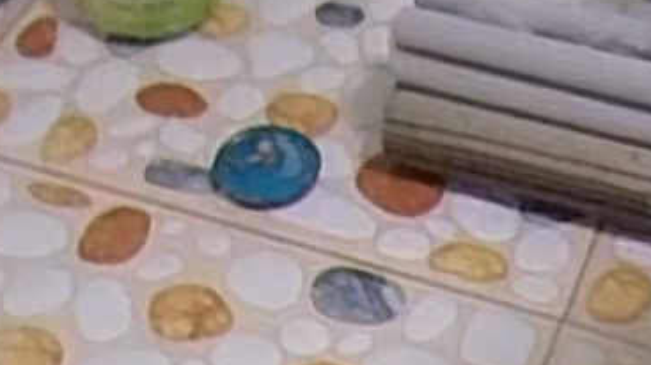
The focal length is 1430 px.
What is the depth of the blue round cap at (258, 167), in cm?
60.9
